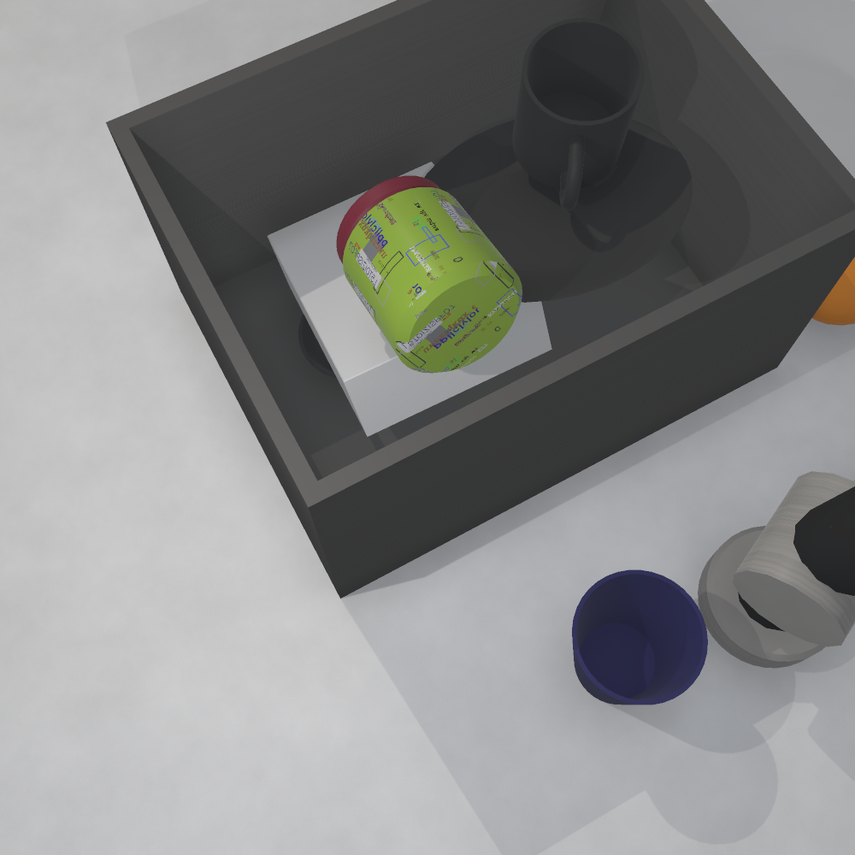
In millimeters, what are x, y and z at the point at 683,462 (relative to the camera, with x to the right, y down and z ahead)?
(202, 28, 825)

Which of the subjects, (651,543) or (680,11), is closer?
(680,11)

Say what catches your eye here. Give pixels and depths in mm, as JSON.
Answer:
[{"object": "cup", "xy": [638, 639], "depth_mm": 768}]

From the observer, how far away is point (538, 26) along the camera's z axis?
80.4 cm

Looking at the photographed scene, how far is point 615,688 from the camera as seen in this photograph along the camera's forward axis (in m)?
0.76

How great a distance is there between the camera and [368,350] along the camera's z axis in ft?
2.34

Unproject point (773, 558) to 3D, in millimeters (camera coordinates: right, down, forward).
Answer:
(212, 80, 642)

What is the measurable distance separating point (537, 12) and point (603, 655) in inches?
18.97

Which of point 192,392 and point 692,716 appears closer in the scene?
point 692,716

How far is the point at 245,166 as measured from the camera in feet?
2.53

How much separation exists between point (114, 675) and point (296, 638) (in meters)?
0.13

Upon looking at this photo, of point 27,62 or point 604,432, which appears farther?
point 27,62

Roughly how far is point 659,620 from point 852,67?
56.9 centimetres

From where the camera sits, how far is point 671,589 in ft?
2.28

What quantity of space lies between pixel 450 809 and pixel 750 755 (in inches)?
8.48

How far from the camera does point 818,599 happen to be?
62.2cm

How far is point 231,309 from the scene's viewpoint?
876 millimetres

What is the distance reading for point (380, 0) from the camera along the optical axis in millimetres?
1007
